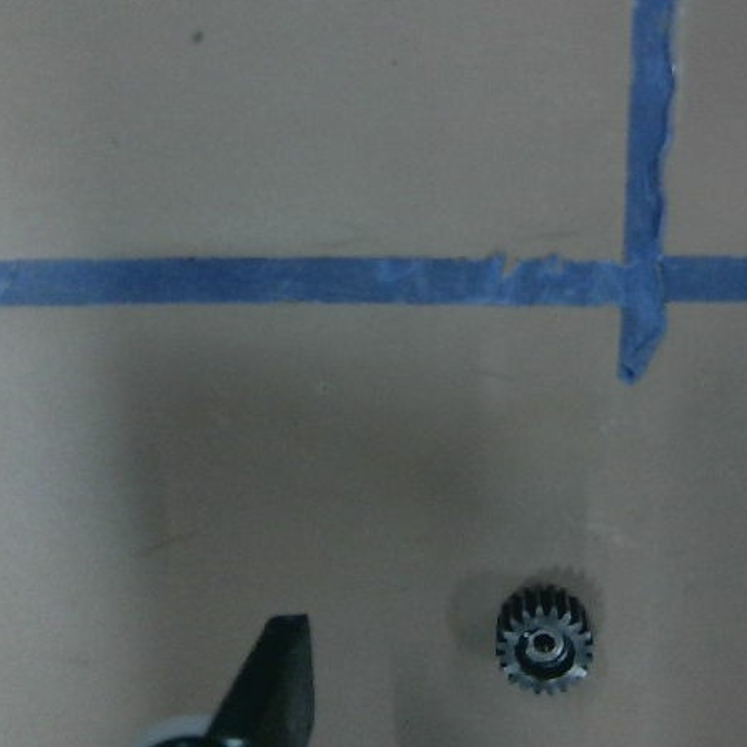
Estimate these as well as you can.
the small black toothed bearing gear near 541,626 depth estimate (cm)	17.4
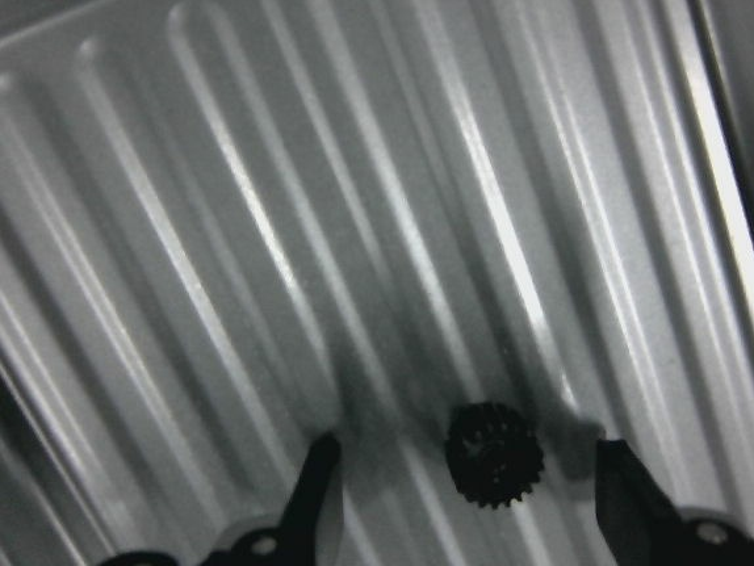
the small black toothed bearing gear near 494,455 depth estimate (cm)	14.4
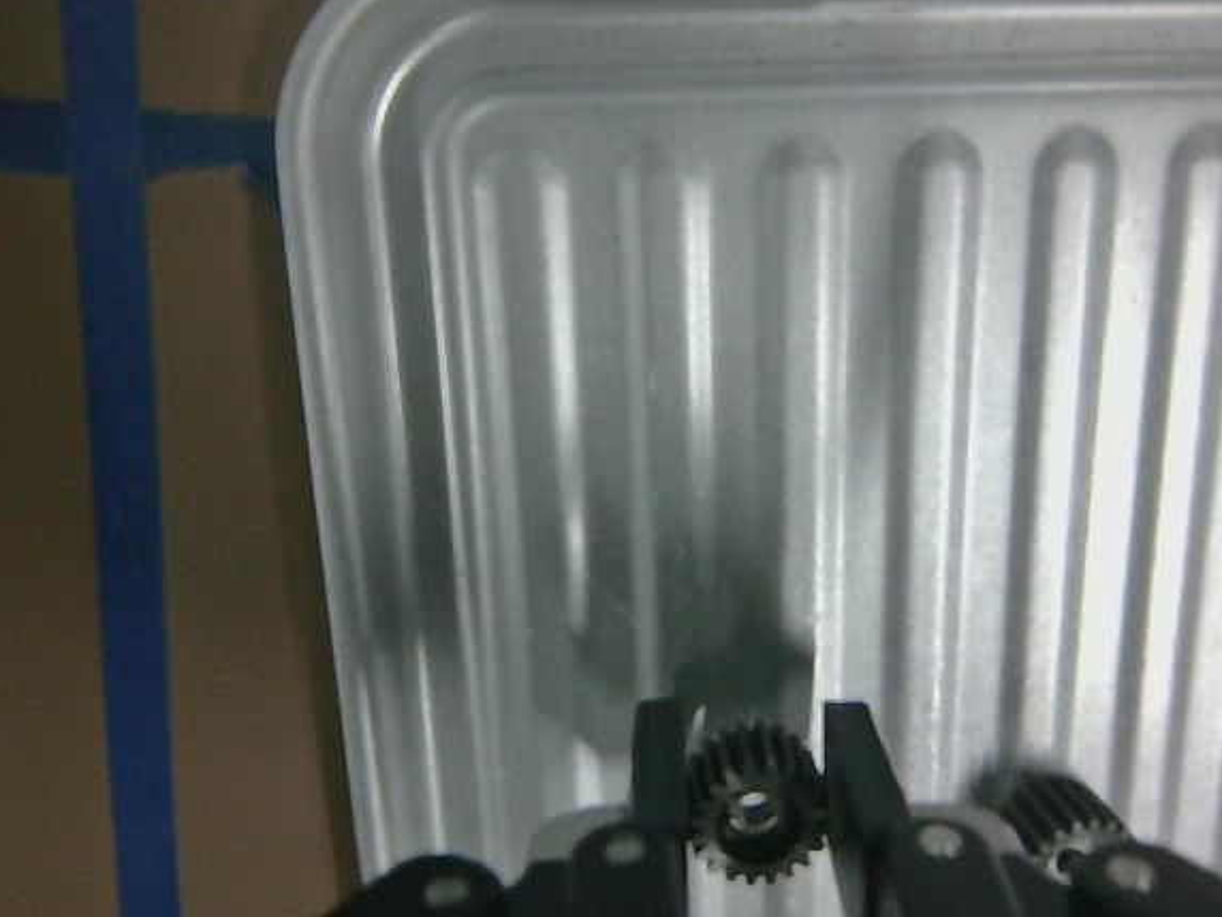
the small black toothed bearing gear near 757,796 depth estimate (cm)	13.6
